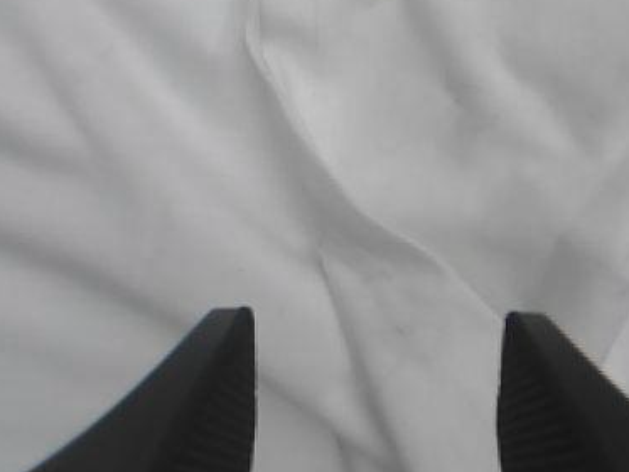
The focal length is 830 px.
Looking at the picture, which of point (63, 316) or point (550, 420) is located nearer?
point (550, 420)

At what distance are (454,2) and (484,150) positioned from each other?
0.133 feet

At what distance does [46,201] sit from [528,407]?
7.34 inches

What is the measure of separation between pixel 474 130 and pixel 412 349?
64 millimetres

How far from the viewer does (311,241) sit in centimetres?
23.8

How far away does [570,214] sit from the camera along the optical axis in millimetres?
220

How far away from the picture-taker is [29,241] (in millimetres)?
258

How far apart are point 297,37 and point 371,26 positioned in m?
0.021

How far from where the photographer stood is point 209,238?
0.800 feet

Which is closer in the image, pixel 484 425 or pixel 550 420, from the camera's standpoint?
pixel 550 420

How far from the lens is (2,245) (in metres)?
0.261

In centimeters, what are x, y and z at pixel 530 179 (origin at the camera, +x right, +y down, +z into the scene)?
(5.8, -1.5, 22.0)

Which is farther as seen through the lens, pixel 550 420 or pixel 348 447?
pixel 348 447

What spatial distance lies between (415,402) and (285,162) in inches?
3.03

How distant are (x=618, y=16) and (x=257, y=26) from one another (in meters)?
0.096

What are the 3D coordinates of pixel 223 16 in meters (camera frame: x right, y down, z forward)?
(-0.025, -0.061, 0.228)

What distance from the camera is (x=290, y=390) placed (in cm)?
24.8

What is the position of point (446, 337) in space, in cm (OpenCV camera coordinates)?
(3.7, 2.8, 23.4)

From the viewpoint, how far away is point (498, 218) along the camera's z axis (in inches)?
8.82

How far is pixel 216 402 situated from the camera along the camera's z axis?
0.100m

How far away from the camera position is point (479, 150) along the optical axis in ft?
0.726
